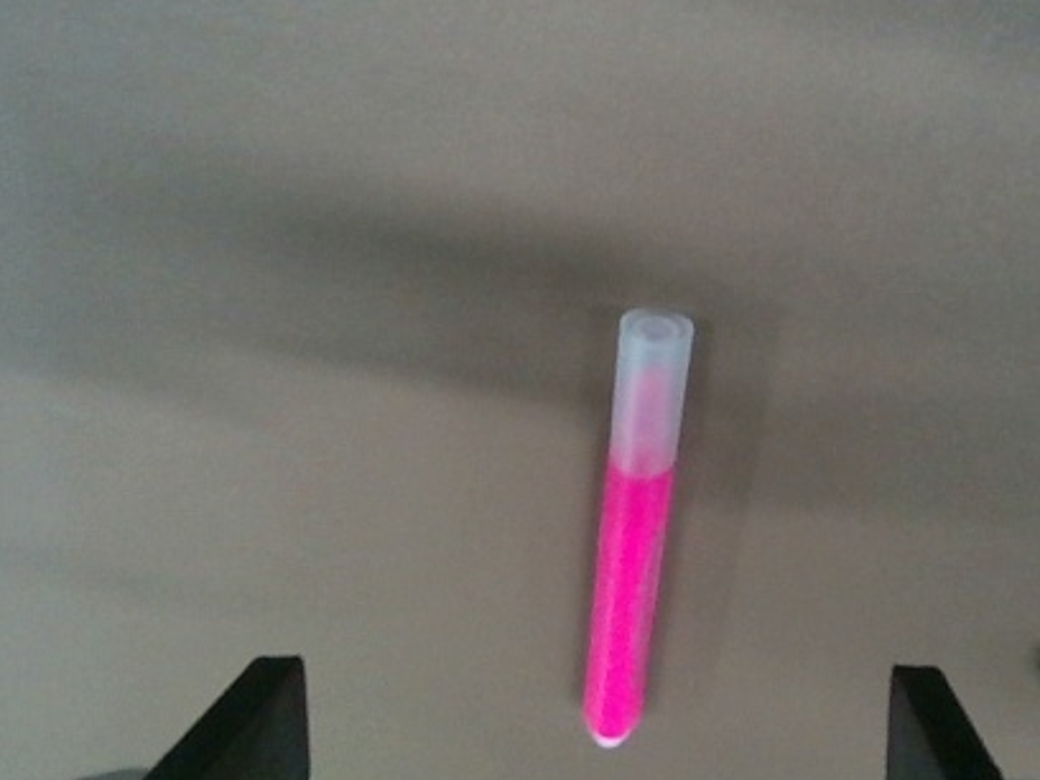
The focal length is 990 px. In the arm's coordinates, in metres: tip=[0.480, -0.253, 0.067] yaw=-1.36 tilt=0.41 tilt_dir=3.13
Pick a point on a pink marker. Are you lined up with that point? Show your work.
Pink marker: pixel (656, 340)
Where the gripper would land: (640, 490)
Error right in the image ≈ 0.004 m
Error up in the image ≈ 0.037 m
Image right, in the arm's axes = (cos(yaw), sin(yaw)) = (cos(-1.36), sin(-1.36)) = (0.209, -0.978)
Image up, in the arm's axes = (-sin(yaw), cos(yaw)) = (0.978, 0.209)
Move = error right × image right + error up × image up = 0.004 × (0.209, -0.978) + 0.037 × (0.978, 0.209) = (0.037, 0.004) m
Goal = tip + move = (0.480, -0.253) + (0.037, 0.004) = (0.517, -0.249) m
Distance to move = √(0.037² + 0.004²) = 0.037 m
Lined up (within 0.02 m)? 0.037 ≥ 0.02, so no
